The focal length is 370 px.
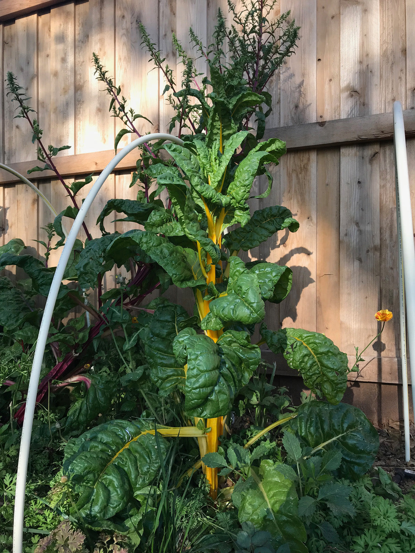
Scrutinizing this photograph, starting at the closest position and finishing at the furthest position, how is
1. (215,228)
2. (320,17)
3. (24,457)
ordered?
(24,457), (215,228), (320,17)

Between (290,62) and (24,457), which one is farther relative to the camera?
(290,62)

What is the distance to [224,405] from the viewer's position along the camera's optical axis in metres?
0.98

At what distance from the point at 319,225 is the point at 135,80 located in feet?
4.77

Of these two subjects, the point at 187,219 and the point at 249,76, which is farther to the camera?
the point at 249,76

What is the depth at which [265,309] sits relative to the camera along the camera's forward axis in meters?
1.95

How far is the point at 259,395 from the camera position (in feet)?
5.06

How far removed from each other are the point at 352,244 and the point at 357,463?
3.32 feet

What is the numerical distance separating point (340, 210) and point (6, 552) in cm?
181

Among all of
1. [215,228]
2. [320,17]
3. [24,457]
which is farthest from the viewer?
[320,17]

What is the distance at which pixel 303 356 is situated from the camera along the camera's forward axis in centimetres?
121

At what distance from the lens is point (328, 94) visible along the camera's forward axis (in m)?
1.87

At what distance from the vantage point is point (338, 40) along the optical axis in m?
1.85

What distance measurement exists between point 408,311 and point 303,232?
851 mm

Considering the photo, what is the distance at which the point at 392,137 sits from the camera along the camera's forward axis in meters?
1.72

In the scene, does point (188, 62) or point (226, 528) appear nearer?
point (226, 528)

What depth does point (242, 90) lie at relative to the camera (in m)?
1.35

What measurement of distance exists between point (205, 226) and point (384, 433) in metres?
1.23

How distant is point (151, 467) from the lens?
3.61ft

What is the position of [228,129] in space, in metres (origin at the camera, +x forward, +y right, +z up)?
(1.30, 0.07, 0.52)

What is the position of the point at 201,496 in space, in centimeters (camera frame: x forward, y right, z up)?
(117, -2, -70)

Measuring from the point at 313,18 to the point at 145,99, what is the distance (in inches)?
40.1

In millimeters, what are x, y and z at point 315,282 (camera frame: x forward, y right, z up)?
(1880, 550, -29)
